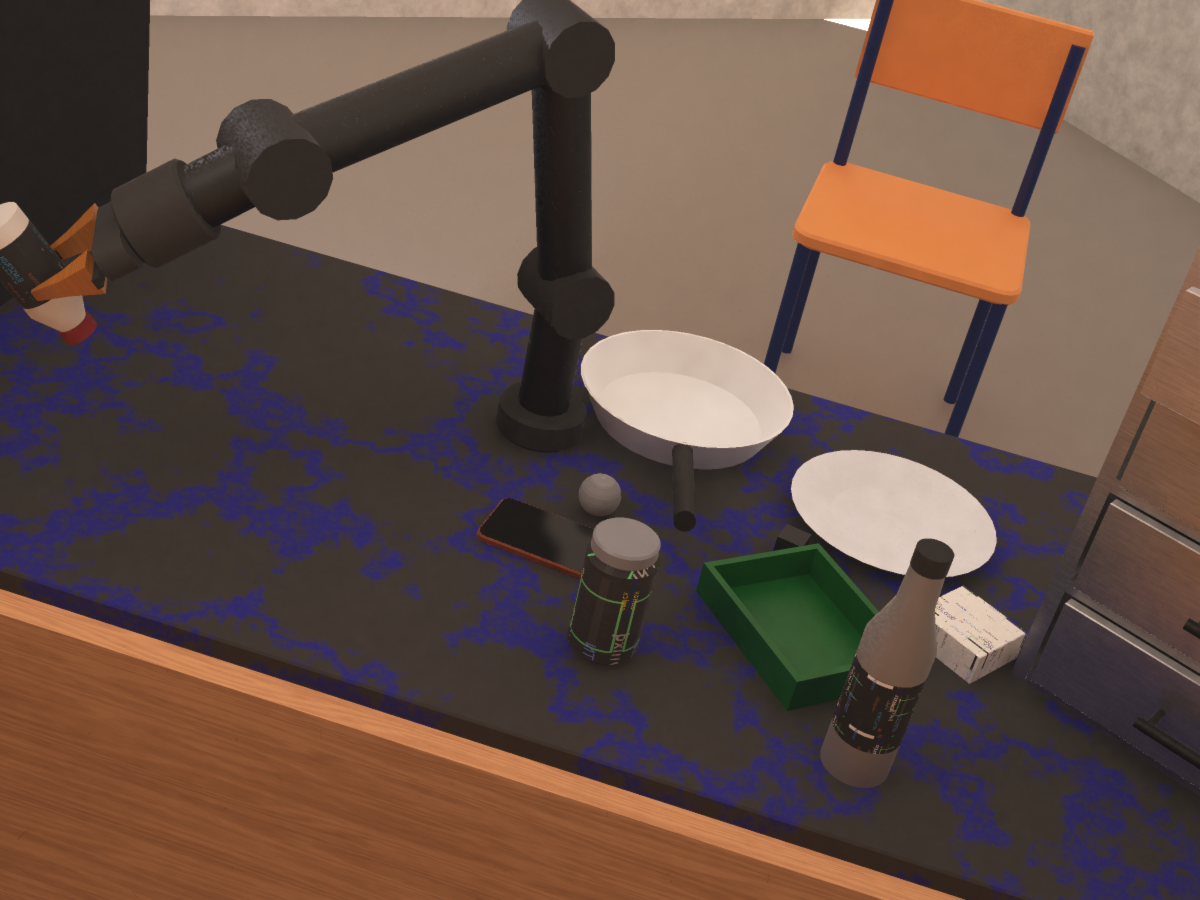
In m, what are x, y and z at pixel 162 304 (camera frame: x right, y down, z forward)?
(-0.491, -0.163, 1.724)

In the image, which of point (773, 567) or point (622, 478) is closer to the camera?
point (773, 567)

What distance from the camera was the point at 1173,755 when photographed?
134.8 centimetres

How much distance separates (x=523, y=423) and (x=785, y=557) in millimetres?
311

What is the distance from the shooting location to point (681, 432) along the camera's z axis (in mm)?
1693

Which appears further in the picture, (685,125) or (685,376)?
(685,125)

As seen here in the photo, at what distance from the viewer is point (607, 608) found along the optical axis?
1315 millimetres

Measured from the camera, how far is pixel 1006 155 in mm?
4789

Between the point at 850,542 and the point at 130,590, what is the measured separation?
70.6 centimetres

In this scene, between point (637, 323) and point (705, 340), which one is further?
point (637, 323)

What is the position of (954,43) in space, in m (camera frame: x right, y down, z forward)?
(0.699, -0.802, 3.031)

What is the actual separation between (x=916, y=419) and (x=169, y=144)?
1.921 metres

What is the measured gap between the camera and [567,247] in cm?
149.6

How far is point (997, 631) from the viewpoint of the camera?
144.8 centimetres

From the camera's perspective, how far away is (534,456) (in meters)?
1.608

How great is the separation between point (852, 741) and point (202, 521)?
0.621 metres

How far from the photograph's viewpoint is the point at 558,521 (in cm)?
150.8

